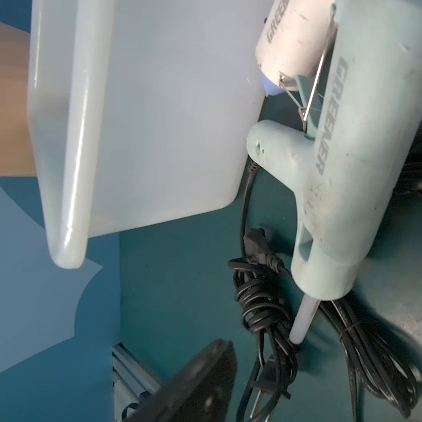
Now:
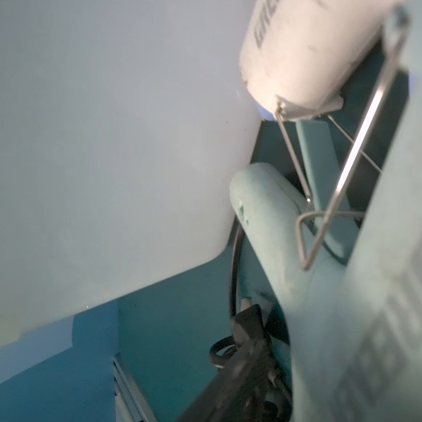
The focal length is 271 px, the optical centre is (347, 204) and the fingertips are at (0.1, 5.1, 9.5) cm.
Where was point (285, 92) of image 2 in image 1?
[284, 69]
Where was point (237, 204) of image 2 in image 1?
[253, 145]
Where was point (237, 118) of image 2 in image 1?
[247, 94]
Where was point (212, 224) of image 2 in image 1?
[228, 173]
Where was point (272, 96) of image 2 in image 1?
[276, 71]
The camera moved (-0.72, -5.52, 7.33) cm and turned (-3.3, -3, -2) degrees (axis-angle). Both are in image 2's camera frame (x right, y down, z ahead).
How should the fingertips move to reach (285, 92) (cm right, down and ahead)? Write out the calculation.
Same point in image 1: (284, 69)
Lens distortion: small, but non-square pixels can throw off triangulation
Depth by eye ≈ 10.3 cm
Right of the camera ≈ -2.4 cm
Down from the camera ≈ -3.9 cm
From the fingertips = (right, down, depth) - fingertips = (-2.4, -3.9, 10.3) - (0.1, 5.1, 9.5) = (-2.5, -9.0, 0.8) cm
Between the fingers? no
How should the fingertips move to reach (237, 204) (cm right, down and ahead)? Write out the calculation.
Same point in image 1: (253, 145)
Lens distortion: small, but non-square pixels can throw off triangulation
Depth by eye ≈ 12.3 cm
Right of the camera = (x - centre x) · depth / focal length = (237 - 347) · 12.3 / 271 = -5.0 cm
Down from the camera = (y - centre y) · depth / focal length = (204 - 204) · 12.3 / 271 = 0.0 cm
From the fingertips = (right, down, depth) - fingertips = (-5.0, 0.0, 12.3) - (0.1, 5.1, 9.5) = (-5.1, -5.1, 2.8) cm
Between the fingers? no
